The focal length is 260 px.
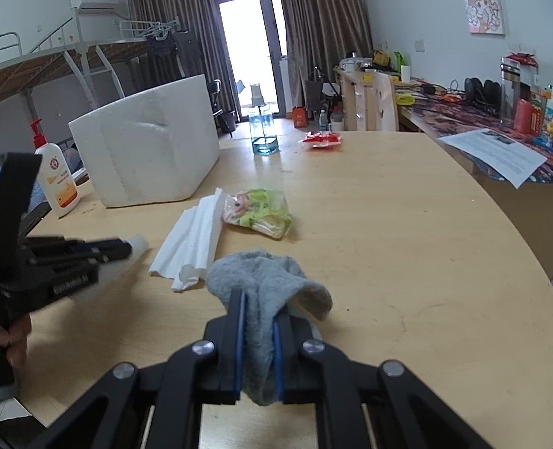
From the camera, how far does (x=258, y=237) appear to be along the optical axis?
264 millimetres

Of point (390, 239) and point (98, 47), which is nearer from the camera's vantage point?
point (390, 239)

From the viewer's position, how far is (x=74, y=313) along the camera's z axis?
19.4 centimetres

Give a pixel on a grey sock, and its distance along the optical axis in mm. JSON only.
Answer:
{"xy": [268, 276], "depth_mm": 116}

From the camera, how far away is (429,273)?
0.195m

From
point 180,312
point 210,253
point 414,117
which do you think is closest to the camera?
point 180,312

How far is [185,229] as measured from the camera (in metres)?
0.284

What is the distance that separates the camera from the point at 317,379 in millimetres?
66

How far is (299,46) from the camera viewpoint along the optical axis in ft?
9.259

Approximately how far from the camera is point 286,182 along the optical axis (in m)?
0.357

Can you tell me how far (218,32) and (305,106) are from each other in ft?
5.372

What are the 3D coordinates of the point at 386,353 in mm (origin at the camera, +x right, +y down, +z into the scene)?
(74, 84, 147)

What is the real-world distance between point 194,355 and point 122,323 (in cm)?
16.5

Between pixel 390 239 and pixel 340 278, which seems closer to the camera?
pixel 340 278

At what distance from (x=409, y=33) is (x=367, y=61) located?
729 mm

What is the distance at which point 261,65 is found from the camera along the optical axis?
324.1cm

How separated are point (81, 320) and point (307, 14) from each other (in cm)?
370.6

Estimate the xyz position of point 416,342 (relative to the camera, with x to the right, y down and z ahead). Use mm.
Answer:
(98, 80, 148)
